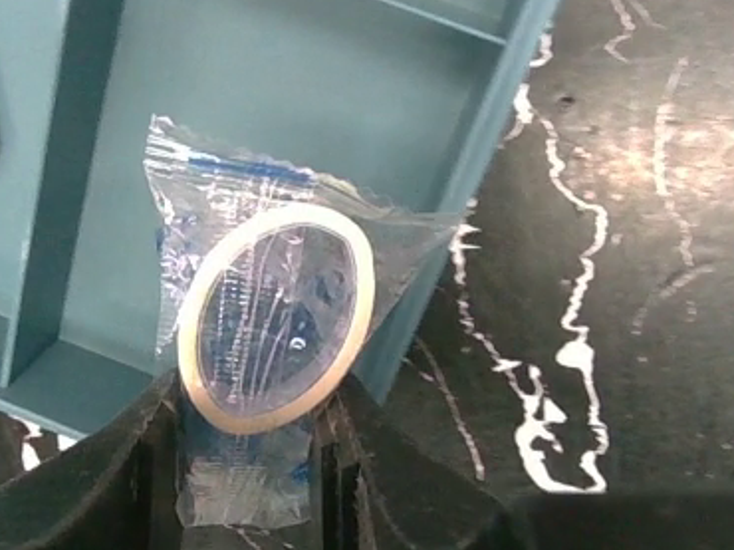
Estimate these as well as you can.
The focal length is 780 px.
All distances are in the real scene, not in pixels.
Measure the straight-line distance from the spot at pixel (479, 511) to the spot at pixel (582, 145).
9.8 cm
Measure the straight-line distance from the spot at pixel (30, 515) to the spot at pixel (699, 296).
13.9 cm
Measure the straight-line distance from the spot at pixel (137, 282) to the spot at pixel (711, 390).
13.0 cm
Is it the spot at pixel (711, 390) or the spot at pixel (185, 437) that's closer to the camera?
the spot at pixel (185, 437)
